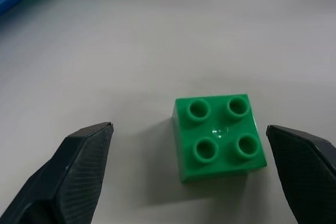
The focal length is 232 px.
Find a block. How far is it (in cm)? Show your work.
Position in the image: (218, 136)
Endpoints: (210, 96), (223, 172)
Apparent size = √((223 − 210)² + (172 − 96)²) = 77 px
True size ≈ 3.1 cm
Depth = focal length × true size ÷ apparent size = 232 × 3.1 ÷ 77 = 9.3 cm
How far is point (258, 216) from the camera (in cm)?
9.5
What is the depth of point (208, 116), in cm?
9.1
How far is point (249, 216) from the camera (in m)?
0.096
